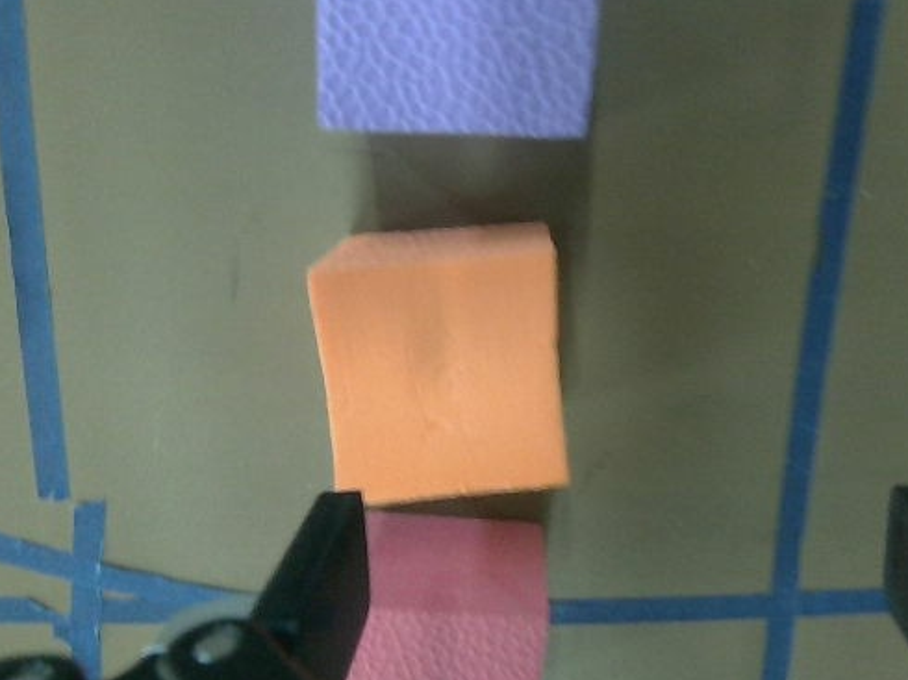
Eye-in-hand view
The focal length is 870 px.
Prompt: Given the gripper's current pointing direction, how far ahead of the fingertips is the orange block in millimetres? Format: JSON
Response: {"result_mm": 59}

Prompt: teleop check: sideways distance from claw to the orange block in millimetres? Format: JSON Use signs: + is right.
Response: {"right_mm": -45}

Prompt: How big a vertical shift, in the tool frame, aims the gripper at the orange block in millimetres? Format: JSON Positive means up.
Response: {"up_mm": 22}

